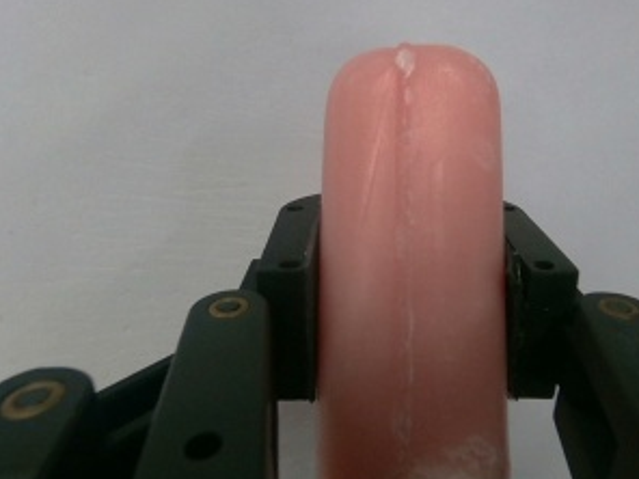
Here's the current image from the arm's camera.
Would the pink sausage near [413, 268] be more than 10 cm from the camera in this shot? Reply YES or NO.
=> NO
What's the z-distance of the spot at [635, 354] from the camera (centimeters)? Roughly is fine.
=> 6 cm or so.
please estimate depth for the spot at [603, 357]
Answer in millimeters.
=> Its depth is about 60 mm.
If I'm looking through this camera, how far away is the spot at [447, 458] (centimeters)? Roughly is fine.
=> Looks like 6 cm.
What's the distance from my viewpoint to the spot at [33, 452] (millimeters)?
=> It's about 52 mm away.
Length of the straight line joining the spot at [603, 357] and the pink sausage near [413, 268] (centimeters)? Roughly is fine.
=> Straight line: 3 cm.
